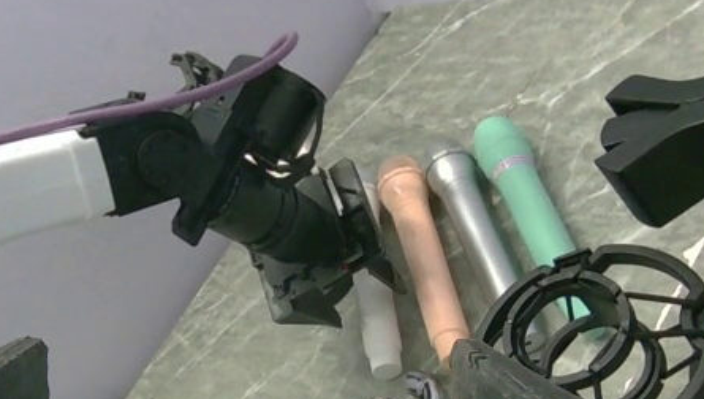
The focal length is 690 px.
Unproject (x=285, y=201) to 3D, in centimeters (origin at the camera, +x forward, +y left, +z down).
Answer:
(49.1, 4.9, 0.2)

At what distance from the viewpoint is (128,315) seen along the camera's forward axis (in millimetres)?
811

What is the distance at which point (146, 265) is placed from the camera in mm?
819

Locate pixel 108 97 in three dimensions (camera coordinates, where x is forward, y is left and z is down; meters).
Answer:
(0.763, 0.277, -0.116)

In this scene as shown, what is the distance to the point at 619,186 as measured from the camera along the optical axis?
0.289 metres

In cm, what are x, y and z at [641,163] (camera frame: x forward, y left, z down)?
(28.0, -11.0, -1.3)

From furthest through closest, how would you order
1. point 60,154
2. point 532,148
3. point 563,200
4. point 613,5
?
point 613,5
point 532,148
point 563,200
point 60,154

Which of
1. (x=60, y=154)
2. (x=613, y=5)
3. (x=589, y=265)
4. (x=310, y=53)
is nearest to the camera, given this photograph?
(x=589, y=265)

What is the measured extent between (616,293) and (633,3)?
0.501m

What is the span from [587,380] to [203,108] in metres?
0.299

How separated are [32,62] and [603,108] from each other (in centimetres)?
56.2

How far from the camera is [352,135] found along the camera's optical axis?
2.739ft

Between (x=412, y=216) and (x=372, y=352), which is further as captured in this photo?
(x=412, y=216)

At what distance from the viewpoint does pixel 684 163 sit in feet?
0.921

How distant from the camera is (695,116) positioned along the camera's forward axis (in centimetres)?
27.2

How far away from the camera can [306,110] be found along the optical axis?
474mm

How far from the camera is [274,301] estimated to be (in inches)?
22.02

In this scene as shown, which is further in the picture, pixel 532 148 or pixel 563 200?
pixel 532 148

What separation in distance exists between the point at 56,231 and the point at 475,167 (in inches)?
17.98

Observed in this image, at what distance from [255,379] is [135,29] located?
41.6 cm

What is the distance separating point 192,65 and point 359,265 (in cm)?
23.0

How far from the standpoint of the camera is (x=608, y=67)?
2.188 feet

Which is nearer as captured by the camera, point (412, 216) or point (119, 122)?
point (119, 122)
